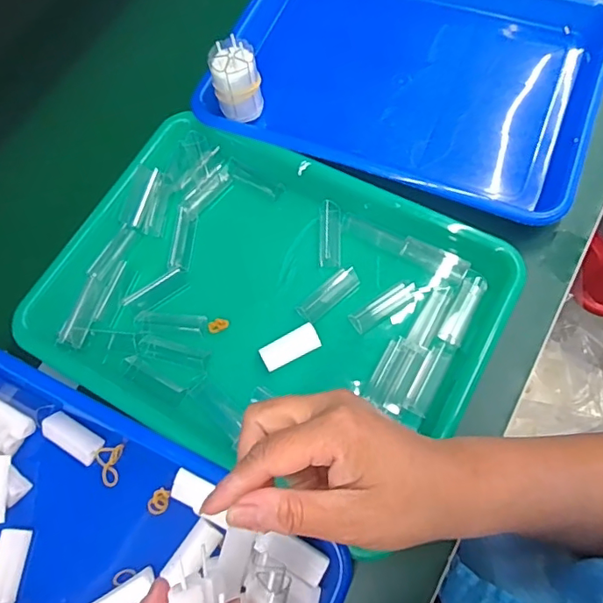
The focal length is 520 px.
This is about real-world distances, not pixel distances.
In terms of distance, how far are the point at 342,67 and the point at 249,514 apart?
0.429 m

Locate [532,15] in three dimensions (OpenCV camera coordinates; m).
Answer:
(0.212, -0.263, 0.481)

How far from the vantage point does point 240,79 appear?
0.436 metres

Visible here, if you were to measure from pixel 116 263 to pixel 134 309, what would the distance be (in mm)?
45

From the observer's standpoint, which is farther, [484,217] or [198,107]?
[198,107]

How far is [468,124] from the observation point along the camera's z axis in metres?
0.467

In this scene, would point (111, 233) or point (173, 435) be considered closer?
point (173, 435)

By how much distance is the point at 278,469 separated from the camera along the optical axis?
0.239 meters

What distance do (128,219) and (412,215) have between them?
24.0 centimetres

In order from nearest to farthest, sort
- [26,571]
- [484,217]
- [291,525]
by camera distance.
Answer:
[291,525], [26,571], [484,217]

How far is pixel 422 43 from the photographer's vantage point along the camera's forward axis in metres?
0.500

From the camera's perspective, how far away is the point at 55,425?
379 mm

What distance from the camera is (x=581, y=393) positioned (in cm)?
70.9

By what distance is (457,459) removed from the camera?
0.257 metres

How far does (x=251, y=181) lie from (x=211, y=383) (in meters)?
0.181

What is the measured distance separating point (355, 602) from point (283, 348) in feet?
0.593

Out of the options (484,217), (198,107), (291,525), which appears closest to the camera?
(291,525)

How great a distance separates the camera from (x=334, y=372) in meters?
0.394

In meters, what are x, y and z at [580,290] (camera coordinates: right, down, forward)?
(0.587, -0.023, 1.100)

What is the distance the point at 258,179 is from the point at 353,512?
30.5cm

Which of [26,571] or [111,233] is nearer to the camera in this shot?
[26,571]

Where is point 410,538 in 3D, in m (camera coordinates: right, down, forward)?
(0.050, 0.108, 0.236)

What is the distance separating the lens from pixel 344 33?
1.680 feet
